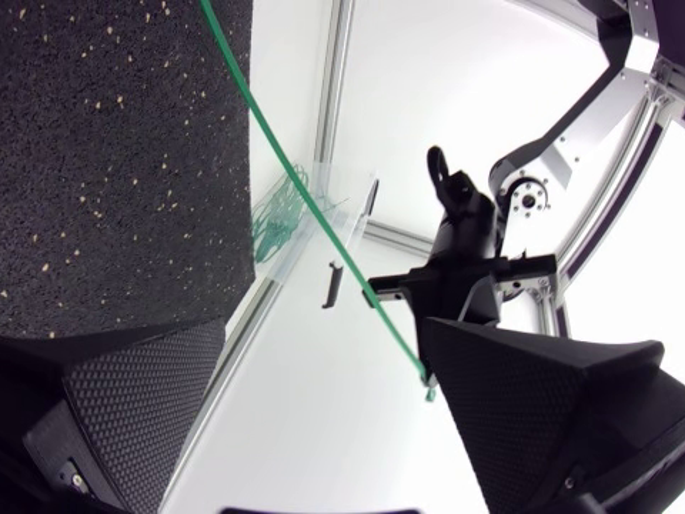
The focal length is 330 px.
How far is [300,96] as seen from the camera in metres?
0.568

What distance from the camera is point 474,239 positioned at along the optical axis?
9.37 inches

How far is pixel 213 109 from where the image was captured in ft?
1.003

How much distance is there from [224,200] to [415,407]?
54.4 cm

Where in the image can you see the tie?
(298, 186)

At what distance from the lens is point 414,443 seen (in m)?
0.564

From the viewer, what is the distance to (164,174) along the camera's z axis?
27.1 centimetres

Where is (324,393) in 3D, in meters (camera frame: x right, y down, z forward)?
(-0.034, 0.278, 0.620)

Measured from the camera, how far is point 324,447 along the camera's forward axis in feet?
1.777

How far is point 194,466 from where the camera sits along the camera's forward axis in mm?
465

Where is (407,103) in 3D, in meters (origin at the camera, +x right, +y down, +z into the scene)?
(0.154, -0.354, 0.684)

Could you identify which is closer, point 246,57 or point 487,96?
point 246,57

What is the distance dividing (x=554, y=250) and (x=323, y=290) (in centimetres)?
70.0

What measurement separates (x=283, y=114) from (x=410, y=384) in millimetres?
598

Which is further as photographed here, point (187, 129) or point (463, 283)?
point (187, 129)

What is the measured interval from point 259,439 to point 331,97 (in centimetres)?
74.3

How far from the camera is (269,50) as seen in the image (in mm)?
385
